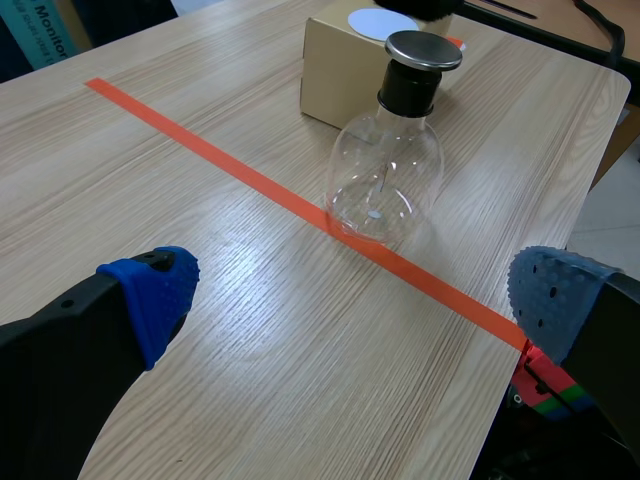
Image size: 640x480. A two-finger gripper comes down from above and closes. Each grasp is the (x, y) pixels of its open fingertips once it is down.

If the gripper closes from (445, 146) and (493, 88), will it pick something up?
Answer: No

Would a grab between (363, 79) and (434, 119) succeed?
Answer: Yes

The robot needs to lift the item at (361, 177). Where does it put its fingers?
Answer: [[352, 77], [460, 122]]

